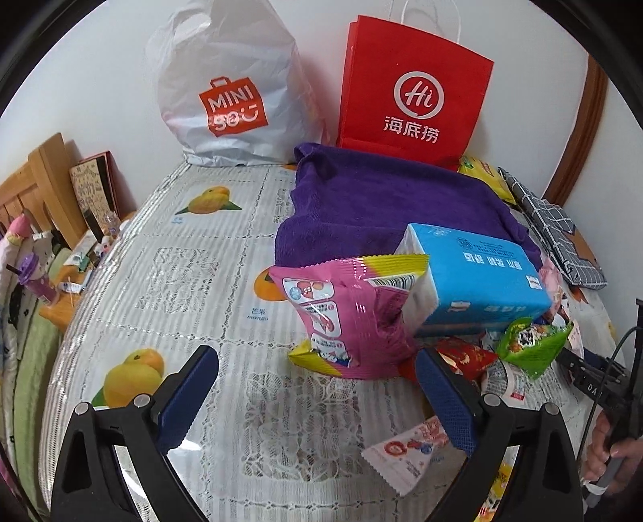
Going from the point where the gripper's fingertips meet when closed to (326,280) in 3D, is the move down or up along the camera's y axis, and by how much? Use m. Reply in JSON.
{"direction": "up", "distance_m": 0.034}

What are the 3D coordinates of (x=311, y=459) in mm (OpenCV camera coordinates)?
(-3, 113, 123)

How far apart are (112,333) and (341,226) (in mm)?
230

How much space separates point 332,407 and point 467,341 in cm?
13.2

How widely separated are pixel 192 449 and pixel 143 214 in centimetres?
29.3

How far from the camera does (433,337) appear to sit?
0.624 ft

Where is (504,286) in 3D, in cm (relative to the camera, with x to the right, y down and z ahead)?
(15.5, 0.6, 16.2)

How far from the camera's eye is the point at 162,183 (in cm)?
31.9

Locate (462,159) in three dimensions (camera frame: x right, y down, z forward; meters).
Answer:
(0.293, -0.239, 0.389)

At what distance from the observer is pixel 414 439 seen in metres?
0.12

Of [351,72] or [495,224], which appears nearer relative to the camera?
[351,72]

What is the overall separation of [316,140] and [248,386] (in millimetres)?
368

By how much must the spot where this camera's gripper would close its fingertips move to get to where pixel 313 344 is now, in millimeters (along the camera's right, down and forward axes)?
(-2, 6, 20)

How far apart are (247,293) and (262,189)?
6.71 inches

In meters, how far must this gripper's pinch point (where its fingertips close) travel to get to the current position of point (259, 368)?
0.06

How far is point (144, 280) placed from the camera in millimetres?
200

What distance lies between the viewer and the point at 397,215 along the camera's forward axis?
0.30 meters

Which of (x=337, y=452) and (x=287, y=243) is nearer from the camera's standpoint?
(x=337, y=452)

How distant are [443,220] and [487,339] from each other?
0.630 feet

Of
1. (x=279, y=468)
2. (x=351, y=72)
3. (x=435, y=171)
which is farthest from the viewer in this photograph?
(x=435, y=171)

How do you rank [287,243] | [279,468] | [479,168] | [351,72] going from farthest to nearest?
[479,168], [351,72], [287,243], [279,468]

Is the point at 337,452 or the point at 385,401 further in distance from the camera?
the point at 385,401

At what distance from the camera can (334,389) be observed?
0.16 m

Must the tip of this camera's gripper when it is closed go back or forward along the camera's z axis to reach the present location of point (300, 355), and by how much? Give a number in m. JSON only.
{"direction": "forward", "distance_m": 0.026}

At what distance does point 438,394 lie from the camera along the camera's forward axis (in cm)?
8.1

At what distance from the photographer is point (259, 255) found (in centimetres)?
23.4

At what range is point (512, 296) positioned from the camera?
6.20 inches
